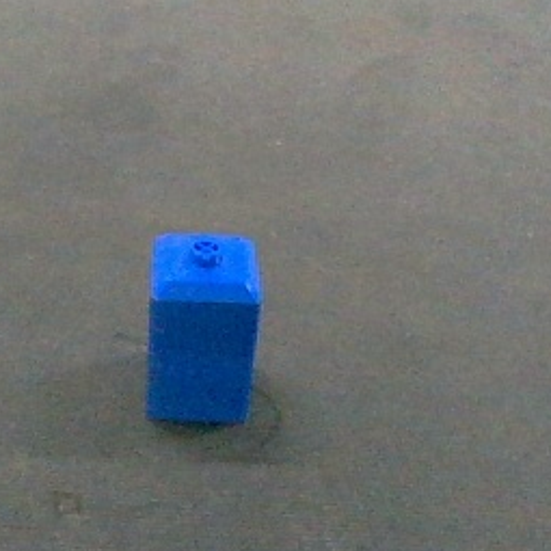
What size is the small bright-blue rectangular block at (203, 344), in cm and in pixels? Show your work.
Physical size ~ 8.3 cm
Opposite edges: (200, 422), (208, 234)
Size in the image = sqrt((208 - 200)**2 + (422 - 234)**2) = 188 px
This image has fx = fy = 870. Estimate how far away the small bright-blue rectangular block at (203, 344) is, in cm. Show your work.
Depth = focal length * physical size / size in the image = 870 * 8.3 / 188 = 38.4 cm
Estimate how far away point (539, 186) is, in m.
0.595
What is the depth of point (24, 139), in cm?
61.7
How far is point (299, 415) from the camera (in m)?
0.391
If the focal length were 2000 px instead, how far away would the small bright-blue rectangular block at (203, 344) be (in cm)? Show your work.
Depth = focal length * physical size / size in the image = 2000 * 8.3 / 188 = 88.3 cm
